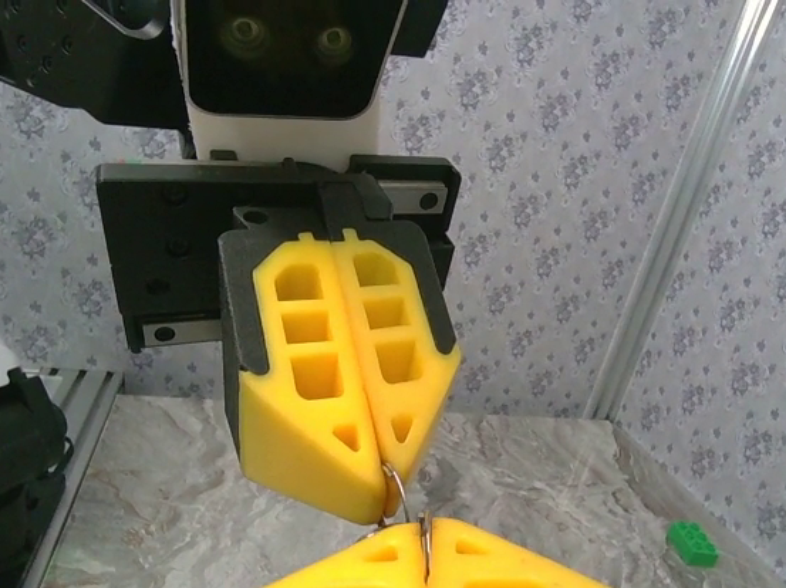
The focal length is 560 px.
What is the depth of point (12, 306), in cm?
62.9
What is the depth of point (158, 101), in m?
0.219
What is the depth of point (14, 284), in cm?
62.1
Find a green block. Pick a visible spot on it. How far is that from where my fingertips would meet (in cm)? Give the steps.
Where the fingertips would meet: at (426, 551), depth: about 9.3 cm
Green block: at (688, 539), depth: about 60.5 cm
Forward = object depth - fingertip depth = 60.5 - 9.3 = 51.2 cm
Right of the fingertips: about 29.4 cm
Down from the fingertips: about 18.2 cm
Straight-line distance = sqrt(forward^2 + right^2 + down^2) = sqrt(51.2^2 + 29.4^2 + 18.2^2) = 61.8 cm
